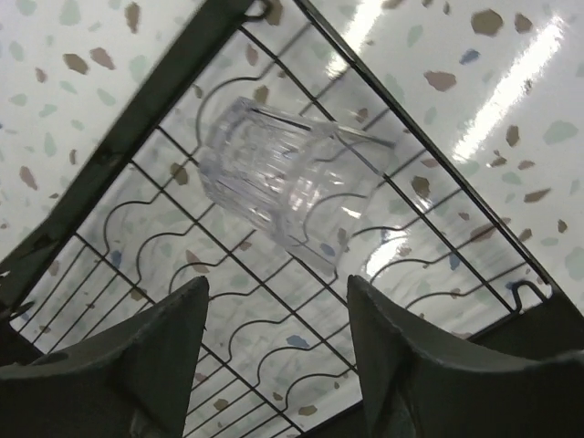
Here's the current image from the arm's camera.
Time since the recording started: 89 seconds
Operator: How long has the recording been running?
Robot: The recording has been running for 89 seconds.
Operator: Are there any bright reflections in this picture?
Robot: Yes, white streaks on the speckled surface
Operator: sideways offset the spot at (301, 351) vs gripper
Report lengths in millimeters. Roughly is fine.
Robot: 12 mm right
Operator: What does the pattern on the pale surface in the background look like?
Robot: It is a pale surface scattered with irregular speckles in brown, tan and bluish-grey, like terrazzo.
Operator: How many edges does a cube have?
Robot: Twelve edges
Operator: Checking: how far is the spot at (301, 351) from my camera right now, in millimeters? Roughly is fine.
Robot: 329 mm
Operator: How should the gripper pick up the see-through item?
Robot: Gently, with a light squeeze
